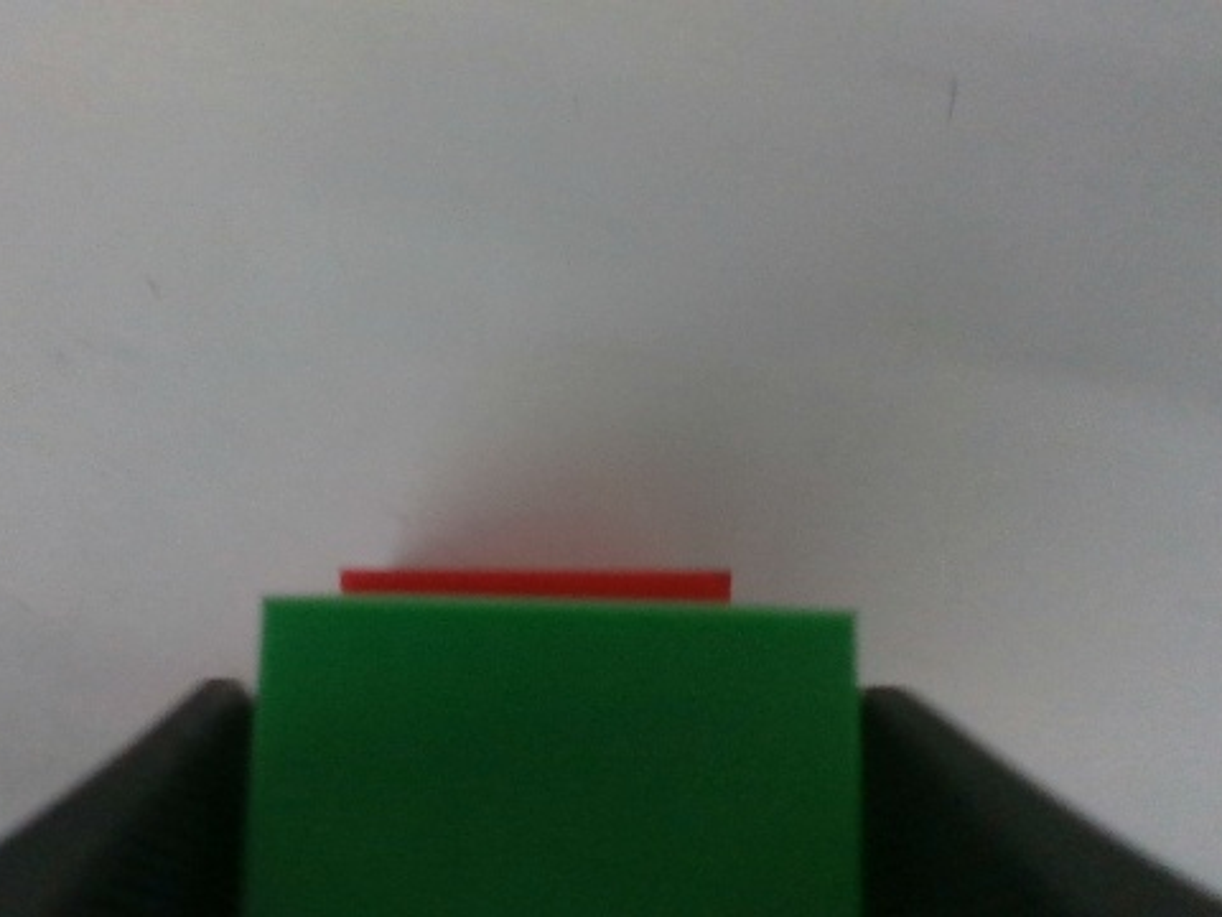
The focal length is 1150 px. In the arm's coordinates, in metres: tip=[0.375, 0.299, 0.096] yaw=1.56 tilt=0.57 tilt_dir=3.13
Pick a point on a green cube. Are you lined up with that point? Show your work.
Green cube: at (535, 760)
Where the gripper would land: (543, 775)
Gap right in the image ≈ -0.002 m
Gap up in the image ≈ 0.002 m
Image right, in the arm's axes = (cos(yaw), sin(yaw)) = (cos(1.56), sin(1.56)) = (0.011, 1.000)
Image up, in the arm's axes = (-sin(yaw), cos(yaw)) = (-1.000, 0.011)
Move = gap right × image right + gap up × image up = -0.002 × (0.011, 1.000) + 0.002 × (-1.000, 0.011) = (-0.002, -0.002) m
Goal = tip + move = (0.375, 0.299) + (-0.002, -0.002) = (0.373, 0.297) m
Length of the move = √((-0.002)² + (-0.002)²) = 0.003 m
Lined up (within 0.02 m)? 0.003 < 0.02, so yes
